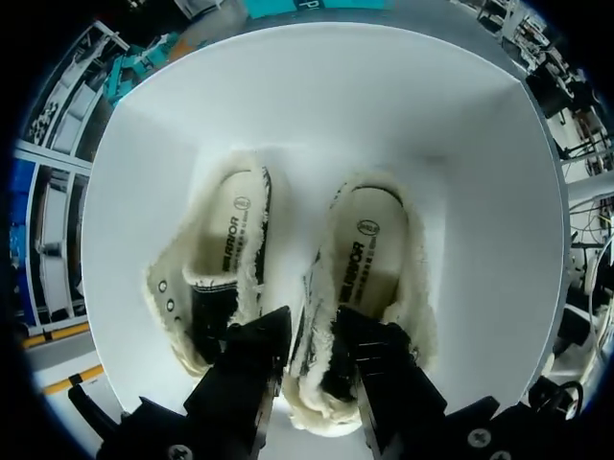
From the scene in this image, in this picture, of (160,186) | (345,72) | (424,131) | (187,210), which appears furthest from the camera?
(187,210)

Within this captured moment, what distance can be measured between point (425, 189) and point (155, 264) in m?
0.246

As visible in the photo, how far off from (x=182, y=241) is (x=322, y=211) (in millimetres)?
129

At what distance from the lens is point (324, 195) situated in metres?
0.193

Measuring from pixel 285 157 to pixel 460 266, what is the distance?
0.220 meters

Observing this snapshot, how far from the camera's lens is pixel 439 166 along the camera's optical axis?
0.586 feet

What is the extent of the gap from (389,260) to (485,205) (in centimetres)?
9.7

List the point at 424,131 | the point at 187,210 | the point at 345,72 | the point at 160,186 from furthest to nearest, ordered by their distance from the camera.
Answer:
1. the point at 187,210
2. the point at 160,186
3. the point at 424,131
4. the point at 345,72

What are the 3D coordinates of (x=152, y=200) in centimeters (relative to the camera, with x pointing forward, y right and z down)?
(15.4, -16.2, -3.6)

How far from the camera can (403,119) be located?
130 mm

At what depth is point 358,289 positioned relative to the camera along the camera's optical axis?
16.0cm

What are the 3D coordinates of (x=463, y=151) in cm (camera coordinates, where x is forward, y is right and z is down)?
(13.9, 14.1, -7.9)

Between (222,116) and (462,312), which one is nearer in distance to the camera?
(222,116)

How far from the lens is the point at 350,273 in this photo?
161 mm

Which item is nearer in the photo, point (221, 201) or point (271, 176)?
point (221, 201)

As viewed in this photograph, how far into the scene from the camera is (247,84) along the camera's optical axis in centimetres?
10.4

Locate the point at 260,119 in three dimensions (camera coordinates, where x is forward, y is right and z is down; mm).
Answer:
(151, -46, -102)

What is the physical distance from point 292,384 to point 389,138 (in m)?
0.229

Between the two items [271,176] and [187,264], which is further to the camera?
[271,176]

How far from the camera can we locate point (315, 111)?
0.138 m

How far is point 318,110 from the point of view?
137 mm

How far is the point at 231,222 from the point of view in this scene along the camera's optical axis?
0.178 meters

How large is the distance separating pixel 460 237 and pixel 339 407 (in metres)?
0.197
